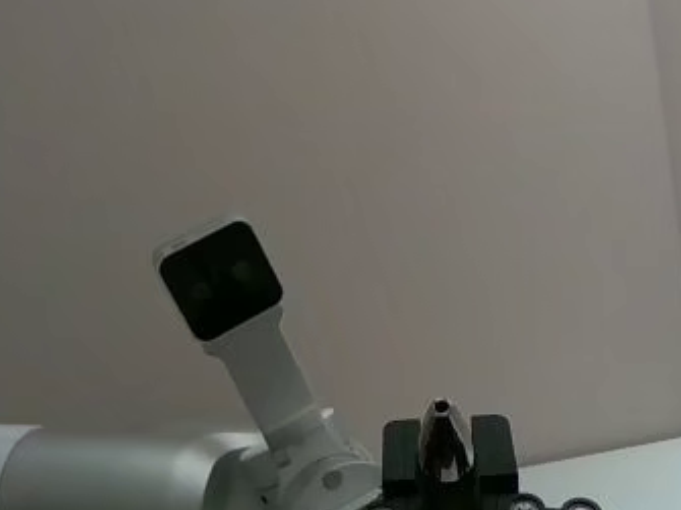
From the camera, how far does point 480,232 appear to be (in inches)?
36.25

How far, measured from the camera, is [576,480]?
2.967 ft

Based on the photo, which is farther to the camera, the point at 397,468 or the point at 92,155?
the point at 92,155

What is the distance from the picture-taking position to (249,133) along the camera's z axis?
0.893 metres

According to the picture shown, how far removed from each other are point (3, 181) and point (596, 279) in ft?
2.211

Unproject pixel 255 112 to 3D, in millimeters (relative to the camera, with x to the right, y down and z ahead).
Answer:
(-93, -158, 890)

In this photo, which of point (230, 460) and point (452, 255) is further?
point (452, 255)

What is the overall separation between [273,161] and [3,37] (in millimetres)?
309

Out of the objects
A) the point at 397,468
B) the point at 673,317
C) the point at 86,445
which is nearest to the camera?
the point at 397,468

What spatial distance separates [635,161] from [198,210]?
1.669ft

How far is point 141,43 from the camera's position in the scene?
2.870 feet

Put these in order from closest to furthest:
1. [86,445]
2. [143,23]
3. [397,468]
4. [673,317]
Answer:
1. [397,468]
2. [86,445]
3. [143,23]
4. [673,317]

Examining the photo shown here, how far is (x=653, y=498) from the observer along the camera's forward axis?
2.681 ft

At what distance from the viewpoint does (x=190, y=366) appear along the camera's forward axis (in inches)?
36.52

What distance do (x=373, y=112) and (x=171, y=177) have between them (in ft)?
0.762

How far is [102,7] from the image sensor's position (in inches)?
34.18

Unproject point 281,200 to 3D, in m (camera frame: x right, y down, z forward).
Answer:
(-0.064, -0.062, 0.905)

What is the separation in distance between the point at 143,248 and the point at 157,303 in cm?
6.3

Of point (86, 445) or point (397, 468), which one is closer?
point (397, 468)

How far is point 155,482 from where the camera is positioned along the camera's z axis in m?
0.433

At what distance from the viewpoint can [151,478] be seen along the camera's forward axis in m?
0.434

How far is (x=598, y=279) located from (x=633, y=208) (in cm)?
9.5

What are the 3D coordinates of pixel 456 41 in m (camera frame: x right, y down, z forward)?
(0.131, -0.242, 0.886)
